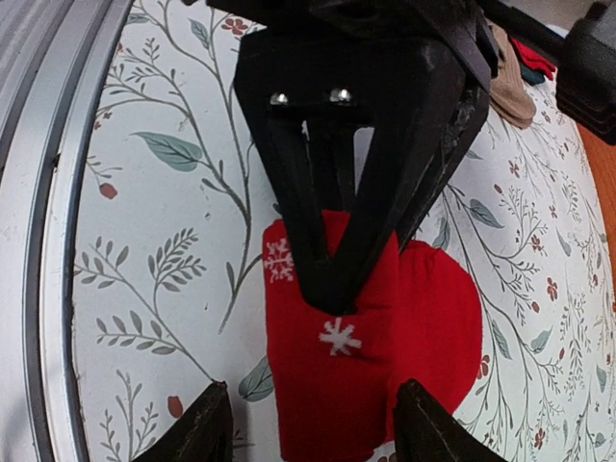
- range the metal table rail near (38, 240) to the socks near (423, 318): 16 cm
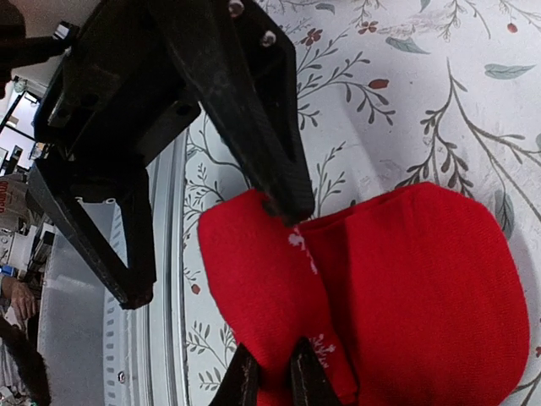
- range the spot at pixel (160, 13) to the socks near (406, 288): 11 cm
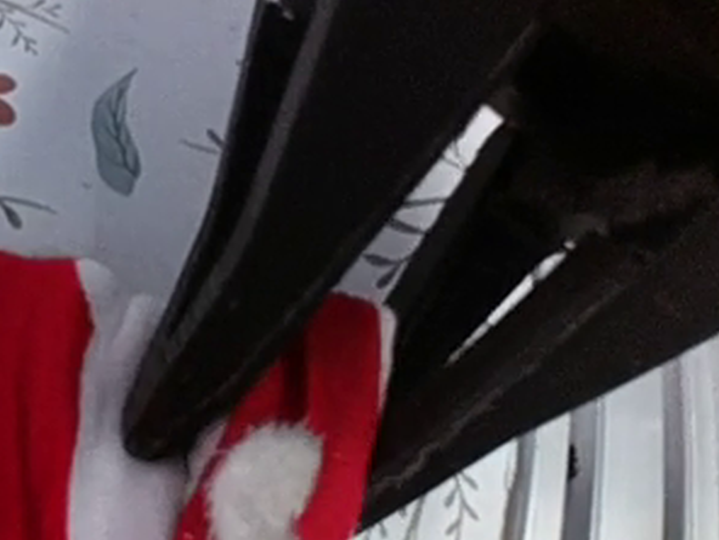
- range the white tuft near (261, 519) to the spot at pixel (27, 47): 11 cm
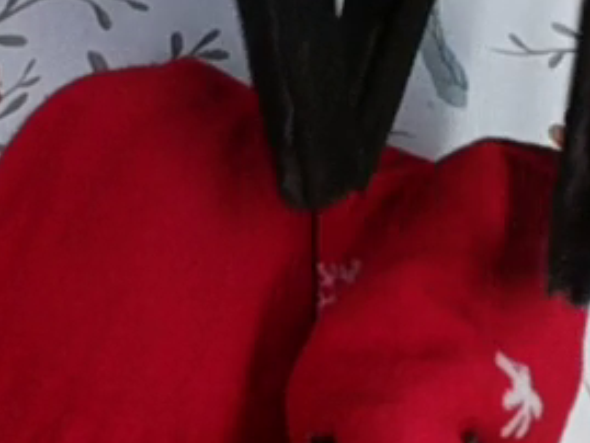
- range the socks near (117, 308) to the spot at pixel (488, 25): 11 cm
